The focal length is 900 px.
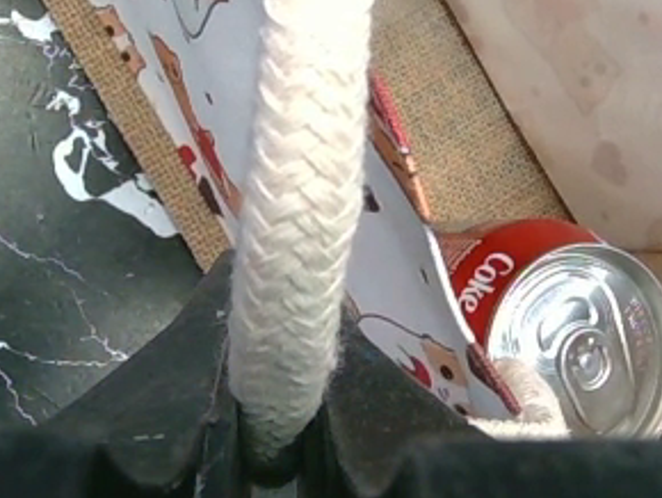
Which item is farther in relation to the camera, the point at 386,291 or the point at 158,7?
the point at 158,7

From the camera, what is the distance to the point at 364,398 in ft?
0.288

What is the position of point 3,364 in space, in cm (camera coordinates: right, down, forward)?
(-9.9, 3.5, 27.0)

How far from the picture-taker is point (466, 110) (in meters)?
0.324

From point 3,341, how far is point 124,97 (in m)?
0.083

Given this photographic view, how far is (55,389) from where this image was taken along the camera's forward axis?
0.276 meters

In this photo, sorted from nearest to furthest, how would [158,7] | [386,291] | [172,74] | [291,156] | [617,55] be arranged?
[291,156] → [386,291] → [158,7] → [172,74] → [617,55]

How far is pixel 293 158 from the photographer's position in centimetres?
7.0

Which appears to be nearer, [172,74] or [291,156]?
[291,156]

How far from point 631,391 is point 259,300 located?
0.505 feet

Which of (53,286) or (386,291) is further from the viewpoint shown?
(53,286)

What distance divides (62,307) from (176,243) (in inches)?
1.60

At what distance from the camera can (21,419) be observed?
27.3cm

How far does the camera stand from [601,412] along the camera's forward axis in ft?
0.684

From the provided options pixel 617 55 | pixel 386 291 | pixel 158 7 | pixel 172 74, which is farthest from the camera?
pixel 617 55

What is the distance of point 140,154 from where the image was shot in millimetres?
272

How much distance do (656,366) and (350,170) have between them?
0.535 feet

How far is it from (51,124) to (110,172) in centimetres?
2.4

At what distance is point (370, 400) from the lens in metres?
0.088

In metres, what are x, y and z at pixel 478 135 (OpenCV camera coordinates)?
(0.053, -0.041, 0.326)

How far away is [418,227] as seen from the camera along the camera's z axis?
152 millimetres

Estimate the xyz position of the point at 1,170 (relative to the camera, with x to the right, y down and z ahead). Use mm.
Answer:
(-101, -24, 267)

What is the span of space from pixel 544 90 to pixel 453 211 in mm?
53
